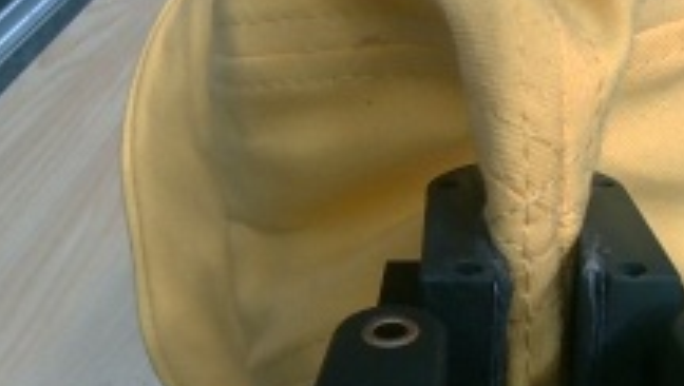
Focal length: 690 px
(1) Say the depth of the spot at (565,99). Report lengths in m.
Solution: 0.086m.
(2) How much distance lies between the spot at (397,197) and the spot at (30,305), point to point? Report lengths in m.
Solution: 0.386m.
(3) How far from the camera would you say the spot at (470,238) is? Report lengths in m.
Solution: 0.088m.
(4) How far back from the lens is the spot at (397,197)? Report lengths in m.
Solution: 0.147m.
(5) Tell which is farther away: the spot at (30,305) or the spot at (454,4).
Solution: The spot at (30,305).
(6) what is distance of the spot at (584,30) to the camera
Report lengths in m.
Solution: 0.094m.
(7) Say the depth of the spot at (517,374). Report lengths in m.
Solution: 0.086m.
(8) How much is the distance from the spot at (565,99) to the spot at (584,30)? Report lengths in m.
Solution: 0.015m.
